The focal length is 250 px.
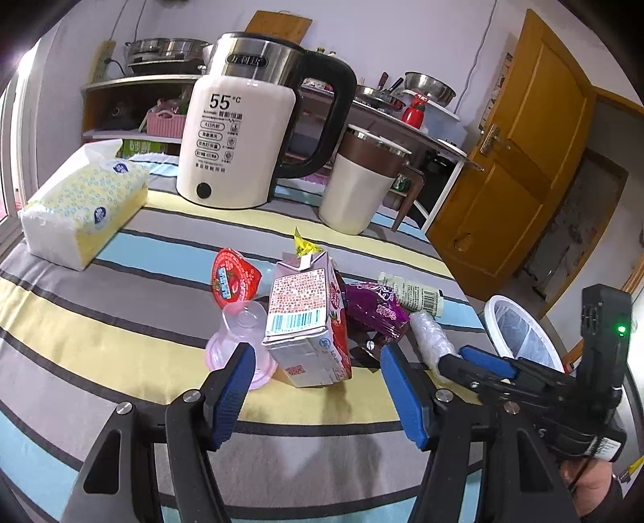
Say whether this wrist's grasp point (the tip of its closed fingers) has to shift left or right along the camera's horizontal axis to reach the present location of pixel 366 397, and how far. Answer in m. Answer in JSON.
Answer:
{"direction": "right", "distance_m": 0.033}

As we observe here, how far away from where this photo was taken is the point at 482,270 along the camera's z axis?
1335 millimetres

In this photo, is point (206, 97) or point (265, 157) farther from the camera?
point (265, 157)

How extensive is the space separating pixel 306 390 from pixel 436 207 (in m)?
1.050

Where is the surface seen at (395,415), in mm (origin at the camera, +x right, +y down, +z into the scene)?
(54, 95, 151)

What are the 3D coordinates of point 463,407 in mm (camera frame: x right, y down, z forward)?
(49, 43, 66)

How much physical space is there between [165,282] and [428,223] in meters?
1.082

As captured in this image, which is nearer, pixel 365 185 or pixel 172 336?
pixel 172 336

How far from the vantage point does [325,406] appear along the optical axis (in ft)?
0.471

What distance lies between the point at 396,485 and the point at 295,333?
0.119 meters

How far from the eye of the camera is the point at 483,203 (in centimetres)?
105.8

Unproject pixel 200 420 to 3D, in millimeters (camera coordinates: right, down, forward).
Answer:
(-39, 46, 66)

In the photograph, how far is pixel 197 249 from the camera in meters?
0.211

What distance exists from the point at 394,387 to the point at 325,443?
6.5 centimetres

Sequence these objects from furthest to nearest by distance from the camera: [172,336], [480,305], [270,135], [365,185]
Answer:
[480,305] > [365,185] > [270,135] > [172,336]

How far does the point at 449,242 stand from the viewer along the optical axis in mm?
1221

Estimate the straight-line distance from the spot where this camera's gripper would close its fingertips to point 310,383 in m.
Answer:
0.030

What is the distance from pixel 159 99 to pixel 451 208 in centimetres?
147.1

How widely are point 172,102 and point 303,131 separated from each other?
24.46 inches

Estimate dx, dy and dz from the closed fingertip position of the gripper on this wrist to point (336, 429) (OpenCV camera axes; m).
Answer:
(0.011, 0.057, 0.003)

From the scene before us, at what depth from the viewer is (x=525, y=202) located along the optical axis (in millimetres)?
1011

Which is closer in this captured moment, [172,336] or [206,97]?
[172,336]

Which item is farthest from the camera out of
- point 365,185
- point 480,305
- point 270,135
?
point 480,305

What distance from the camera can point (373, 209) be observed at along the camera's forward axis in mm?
315

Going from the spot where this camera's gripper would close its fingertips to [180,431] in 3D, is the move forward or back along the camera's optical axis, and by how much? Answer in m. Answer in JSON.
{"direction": "back", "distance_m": 0.075}

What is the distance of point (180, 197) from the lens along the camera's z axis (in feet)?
0.878

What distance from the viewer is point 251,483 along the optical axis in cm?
9.3
